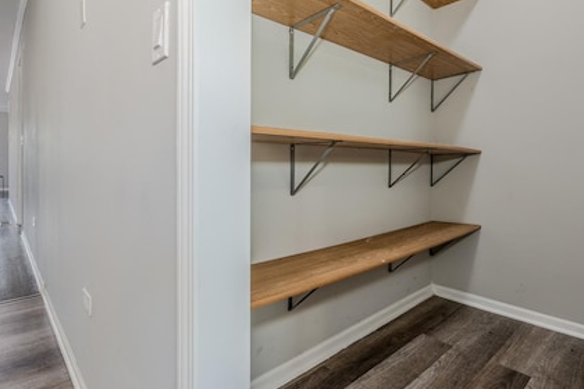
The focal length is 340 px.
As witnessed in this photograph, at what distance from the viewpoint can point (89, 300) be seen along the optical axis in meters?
1.24

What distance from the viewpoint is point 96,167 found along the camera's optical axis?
3.67 feet

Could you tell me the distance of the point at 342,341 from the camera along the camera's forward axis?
1777 millimetres

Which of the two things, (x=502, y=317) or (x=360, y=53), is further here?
(x=502, y=317)

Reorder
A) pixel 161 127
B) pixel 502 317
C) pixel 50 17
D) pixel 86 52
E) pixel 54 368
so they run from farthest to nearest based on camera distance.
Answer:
pixel 502 317 > pixel 50 17 > pixel 54 368 > pixel 86 52 > pixel 161 127

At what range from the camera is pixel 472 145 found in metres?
2.29

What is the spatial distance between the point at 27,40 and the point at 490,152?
13.4ft

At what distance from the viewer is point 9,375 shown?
1427mm

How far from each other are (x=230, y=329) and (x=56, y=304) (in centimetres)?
161

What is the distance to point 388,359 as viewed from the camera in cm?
172

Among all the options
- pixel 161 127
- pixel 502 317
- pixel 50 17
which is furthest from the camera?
pixel 502 317

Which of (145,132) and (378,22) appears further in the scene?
(378,22)

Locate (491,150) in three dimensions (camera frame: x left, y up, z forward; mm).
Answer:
(-1182, 285, 2233)

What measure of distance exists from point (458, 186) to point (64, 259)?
7.76 feet

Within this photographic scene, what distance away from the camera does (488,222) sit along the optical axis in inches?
90.1

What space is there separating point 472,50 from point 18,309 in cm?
328

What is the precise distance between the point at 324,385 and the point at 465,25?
2231 mm

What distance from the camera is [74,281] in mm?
1445

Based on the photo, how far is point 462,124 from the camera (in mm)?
2320

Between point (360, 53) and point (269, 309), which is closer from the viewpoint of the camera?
point (269, 309)

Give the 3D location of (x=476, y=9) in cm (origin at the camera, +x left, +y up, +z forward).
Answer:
(-113, 118, 221)

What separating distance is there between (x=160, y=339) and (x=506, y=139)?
2.19m

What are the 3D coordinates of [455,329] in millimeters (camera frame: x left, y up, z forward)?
(-847, -709, 2037)
